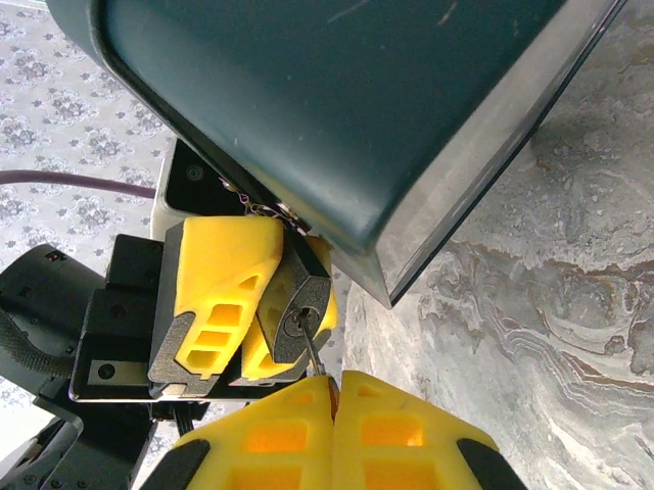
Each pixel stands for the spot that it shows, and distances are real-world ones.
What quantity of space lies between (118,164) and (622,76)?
67.5 cm

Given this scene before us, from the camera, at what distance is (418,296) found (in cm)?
34.4

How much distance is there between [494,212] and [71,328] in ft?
0.800

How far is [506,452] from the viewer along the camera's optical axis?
0.206 m

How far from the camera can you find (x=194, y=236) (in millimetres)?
114

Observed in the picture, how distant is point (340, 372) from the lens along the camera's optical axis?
0.663 m

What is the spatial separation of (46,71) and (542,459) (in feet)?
2.687

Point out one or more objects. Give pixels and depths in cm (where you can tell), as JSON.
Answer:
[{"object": "padlock", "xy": [295, 307], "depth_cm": 10.9}, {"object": "blue painted tin", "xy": [337, 112]}, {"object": "table", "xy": [531, 307], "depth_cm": 19.8}, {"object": "key", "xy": [314, 350]}]

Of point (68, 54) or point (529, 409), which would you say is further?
point (68, 54)

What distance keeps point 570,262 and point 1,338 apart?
10.32 inches

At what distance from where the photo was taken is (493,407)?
22.1cm

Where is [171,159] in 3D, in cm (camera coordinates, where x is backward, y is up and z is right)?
(-17.5, 3.7, -7.0)

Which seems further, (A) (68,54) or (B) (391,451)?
(A) (68,54)

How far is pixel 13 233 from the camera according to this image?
2.010 ft

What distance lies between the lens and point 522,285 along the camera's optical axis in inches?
8.16

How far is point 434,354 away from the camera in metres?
0.301

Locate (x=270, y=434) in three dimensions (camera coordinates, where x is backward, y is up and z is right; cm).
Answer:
(-7.3, -3.5, -1.1)

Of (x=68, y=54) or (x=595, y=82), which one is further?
(x=68, y=54)
